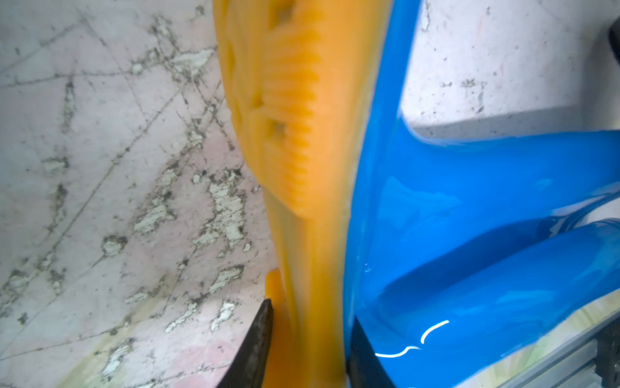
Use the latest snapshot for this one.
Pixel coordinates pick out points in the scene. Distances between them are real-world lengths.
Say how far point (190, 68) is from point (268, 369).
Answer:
11.6cm
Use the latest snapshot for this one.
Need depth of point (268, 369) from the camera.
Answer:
7.7cm
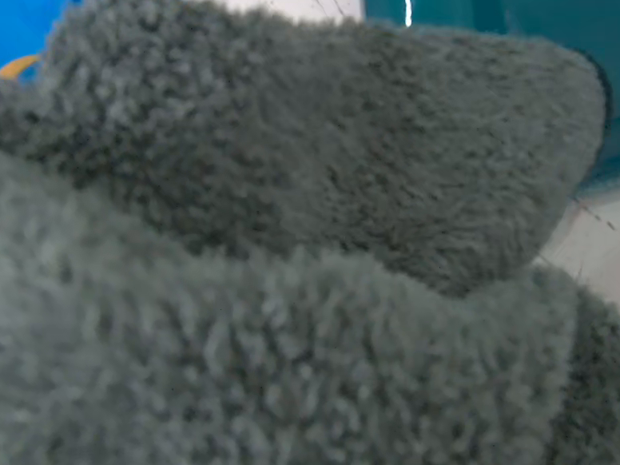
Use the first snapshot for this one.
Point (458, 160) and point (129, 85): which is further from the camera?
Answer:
point (458, 160)
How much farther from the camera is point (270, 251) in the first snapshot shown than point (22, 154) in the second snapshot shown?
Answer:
5.9cm
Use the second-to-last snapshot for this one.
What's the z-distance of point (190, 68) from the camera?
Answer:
9.4cm
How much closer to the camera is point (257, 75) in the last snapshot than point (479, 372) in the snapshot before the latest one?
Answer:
11.8cm
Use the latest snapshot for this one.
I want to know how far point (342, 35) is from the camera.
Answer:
7.5cm
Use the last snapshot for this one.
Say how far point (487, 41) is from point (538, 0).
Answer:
10.1cm
